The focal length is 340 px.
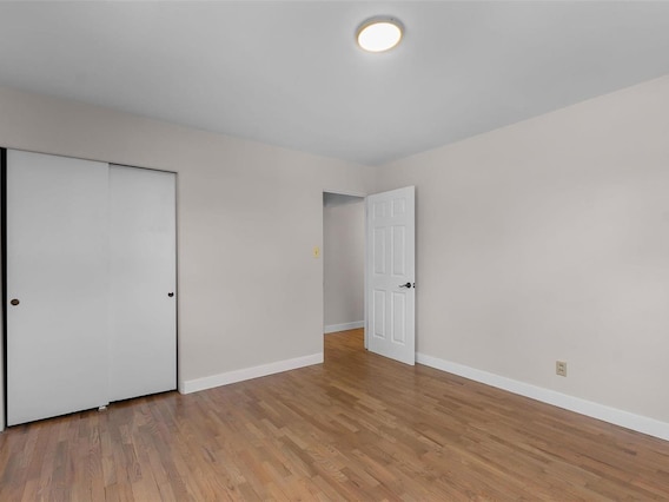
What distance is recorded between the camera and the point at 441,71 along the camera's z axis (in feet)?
7.50

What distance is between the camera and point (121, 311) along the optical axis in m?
3.04

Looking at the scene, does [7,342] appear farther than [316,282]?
No

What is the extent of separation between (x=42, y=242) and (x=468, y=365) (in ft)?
13.0

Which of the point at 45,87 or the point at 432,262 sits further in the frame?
the point at 432,262

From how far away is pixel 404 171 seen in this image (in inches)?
169

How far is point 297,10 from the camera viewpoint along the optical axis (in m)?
1.72

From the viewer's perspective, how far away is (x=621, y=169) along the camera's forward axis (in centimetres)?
256

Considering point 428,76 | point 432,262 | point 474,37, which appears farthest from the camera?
point 432,262

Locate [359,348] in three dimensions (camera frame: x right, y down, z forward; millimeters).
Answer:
(356, 1357, 4788)

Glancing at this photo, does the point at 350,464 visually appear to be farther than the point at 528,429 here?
No

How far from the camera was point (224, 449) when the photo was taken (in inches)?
90.4

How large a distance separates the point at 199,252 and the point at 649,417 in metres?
3.86

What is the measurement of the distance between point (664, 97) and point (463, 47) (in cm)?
158

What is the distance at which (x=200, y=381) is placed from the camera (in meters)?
3.32

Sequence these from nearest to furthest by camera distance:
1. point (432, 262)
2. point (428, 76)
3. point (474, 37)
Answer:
point (474, 37) < point (428, 76) < point (432, 262)

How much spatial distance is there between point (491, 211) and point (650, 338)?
5.16 feet

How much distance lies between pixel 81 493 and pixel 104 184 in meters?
2.22

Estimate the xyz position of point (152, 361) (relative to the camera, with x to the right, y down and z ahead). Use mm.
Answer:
(-1664, 1009, 3170)

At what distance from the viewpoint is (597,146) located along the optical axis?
8.76ft

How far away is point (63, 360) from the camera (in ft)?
9.07

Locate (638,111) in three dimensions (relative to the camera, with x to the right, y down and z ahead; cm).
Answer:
(222, -101, 247)

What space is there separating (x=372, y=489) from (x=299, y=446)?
63 cm
